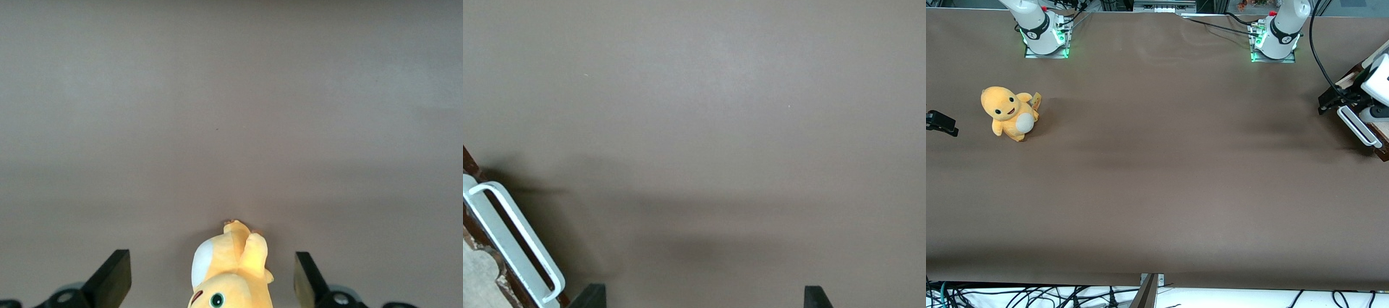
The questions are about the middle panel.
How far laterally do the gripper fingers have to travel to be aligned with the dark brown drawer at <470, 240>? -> 11.7 inches left
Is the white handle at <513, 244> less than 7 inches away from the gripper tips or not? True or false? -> False
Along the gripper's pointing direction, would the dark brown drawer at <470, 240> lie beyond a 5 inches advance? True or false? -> True
